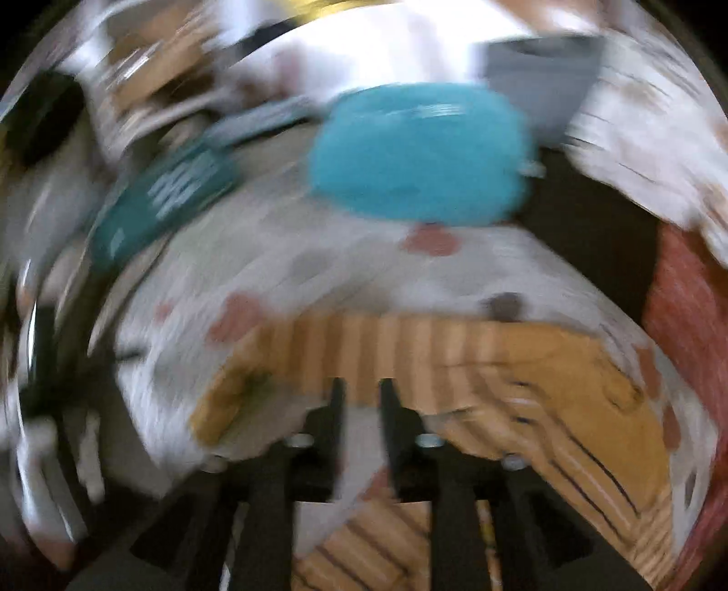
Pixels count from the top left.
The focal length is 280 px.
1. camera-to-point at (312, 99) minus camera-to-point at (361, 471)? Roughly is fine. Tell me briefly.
Roughly 233 millimeters.
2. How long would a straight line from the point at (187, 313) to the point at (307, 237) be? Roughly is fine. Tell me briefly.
Just about 216 millimeters.
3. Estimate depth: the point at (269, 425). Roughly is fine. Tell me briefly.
269 millimeters or so.
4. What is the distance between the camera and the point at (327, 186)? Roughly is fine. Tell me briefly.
432 millimeters, roughly.
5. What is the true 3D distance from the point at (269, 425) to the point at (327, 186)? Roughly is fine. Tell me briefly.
Close to 370 millimeters.
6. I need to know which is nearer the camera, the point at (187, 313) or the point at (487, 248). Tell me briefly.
Closer: the point at (187, 313)
